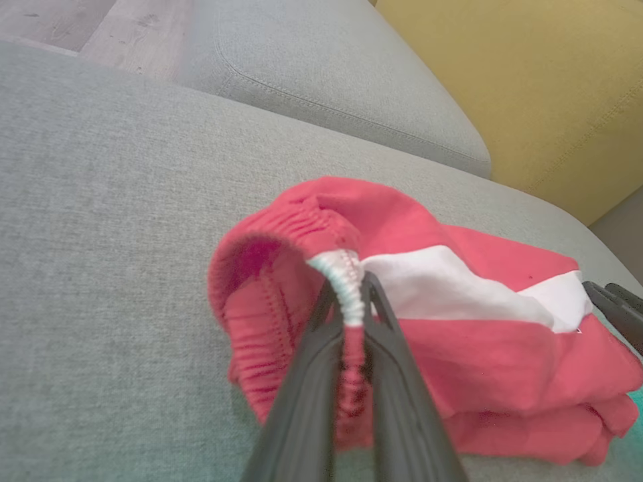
1. I want to know how far point x=1, y=64 is from point x=572, y=40.
a: 80.2 centimeters
b: 38.6 centimeters
a
2. which is nearer, point x=211, y=321 or point x=1, y=64
a: point x=211, y=321
b: point x=1, y=64
a
3. Tell me if point x=33, y=97 is farther away than point x=272, y=282.
a: No
b: Yes
b
4. Who's farther from the camera here, point x=548, y=361 or point x=572, y=40?
a: point x=548, y=361
b: point x=572, y=40
b
5. How far does the camera sit from point x=140, y=290?
a: 13.7 centimeters
b: 8.0 centimeters
a
